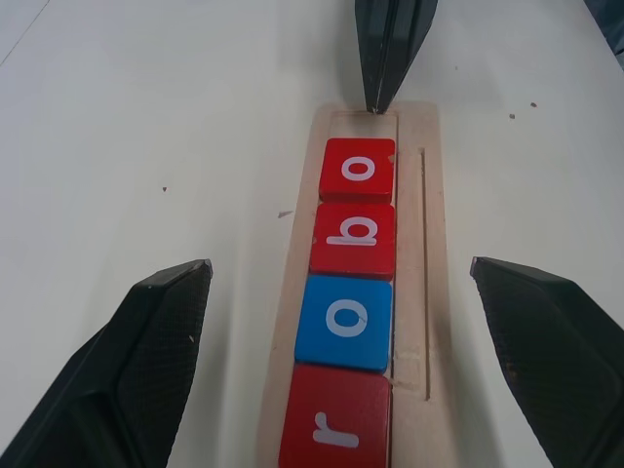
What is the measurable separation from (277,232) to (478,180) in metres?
0.083

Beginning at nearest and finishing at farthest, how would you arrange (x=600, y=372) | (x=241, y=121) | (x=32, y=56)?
(x=600, y=372), (x=241, y=121), (x=32, y=56)

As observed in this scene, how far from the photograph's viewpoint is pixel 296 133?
0.596 ft

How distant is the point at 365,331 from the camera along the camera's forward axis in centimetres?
11.3

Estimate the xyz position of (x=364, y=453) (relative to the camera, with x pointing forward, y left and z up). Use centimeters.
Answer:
(9.6, -1.3, -5.5)

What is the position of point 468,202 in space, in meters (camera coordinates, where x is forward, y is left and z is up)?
(0.147, -0.060, 0.013)

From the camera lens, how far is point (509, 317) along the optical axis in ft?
0.278

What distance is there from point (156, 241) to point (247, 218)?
40 millimetres

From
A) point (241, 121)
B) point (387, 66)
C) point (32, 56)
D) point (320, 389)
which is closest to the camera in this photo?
point (320, 389)

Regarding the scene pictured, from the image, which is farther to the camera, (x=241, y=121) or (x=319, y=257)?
(x=241, y=121)

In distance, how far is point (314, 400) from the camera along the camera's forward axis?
4.12 inches

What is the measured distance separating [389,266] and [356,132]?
0.251ft

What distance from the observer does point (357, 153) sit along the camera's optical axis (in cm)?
15.0

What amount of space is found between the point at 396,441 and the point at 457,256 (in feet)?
0.213

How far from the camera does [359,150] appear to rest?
0.151 m

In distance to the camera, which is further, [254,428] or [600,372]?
[254,428]

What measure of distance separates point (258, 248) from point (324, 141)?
0.059 m

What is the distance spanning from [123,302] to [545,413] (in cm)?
8.3

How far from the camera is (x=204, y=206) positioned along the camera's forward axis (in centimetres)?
16.9

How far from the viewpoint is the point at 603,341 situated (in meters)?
0.061

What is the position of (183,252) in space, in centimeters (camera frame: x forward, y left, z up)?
(15.7, 5.2, -0.7)

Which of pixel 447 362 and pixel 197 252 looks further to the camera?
pixel 197 252

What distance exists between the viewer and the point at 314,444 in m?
0.099
